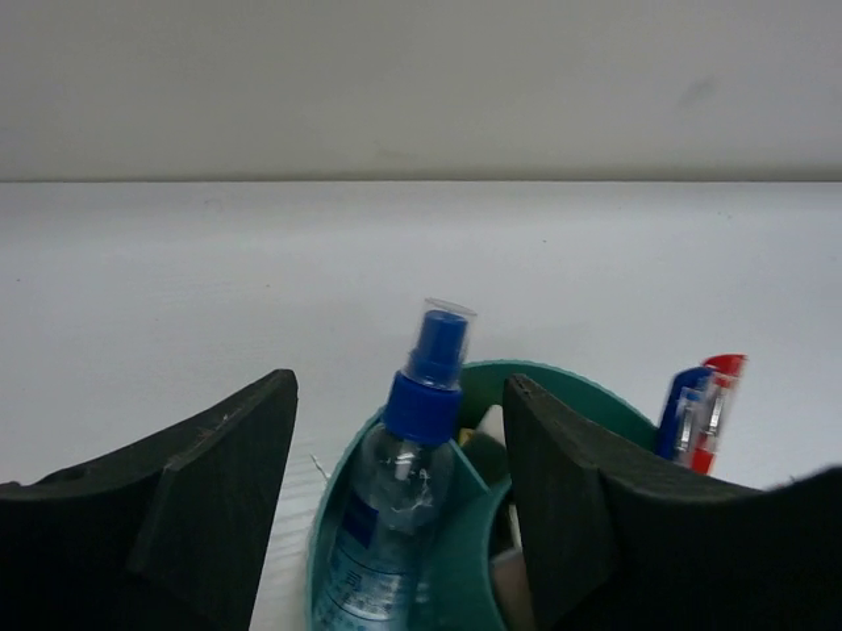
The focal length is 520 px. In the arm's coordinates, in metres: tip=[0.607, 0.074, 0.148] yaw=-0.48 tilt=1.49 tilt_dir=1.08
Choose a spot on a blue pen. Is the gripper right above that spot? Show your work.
Blue pen: pixel (688, 381)
Where the gripper would land: (390, 394)
Error right in the image ≈ 0.106 m
Error up in the image ≈ 0.016 m
Image right, in the arm's axes = (cos(yaw), sin(yaw)) = (cos(-0.48), sin(-0.48)) = (0.887, -0.462)
Image up, in the arm's axes = (-sin(yaw), cos(yaw)) = (0.462, 0.887)
Move = error right × image right + error up × image up = 0.106 × (0.887, -0.462) + 0.016 × (0.462, 0.887) = (0.101, -0.035) m
Goal = tip + move = (0.607, 0.074) + (0.101, -0.035) = (0.708, 0.039) m
Distance to move = √(0.101² + (-0.035)²) = 0.107 m
Lined up (within 0.02 m)? 0.107 ≥ 0.02, so no
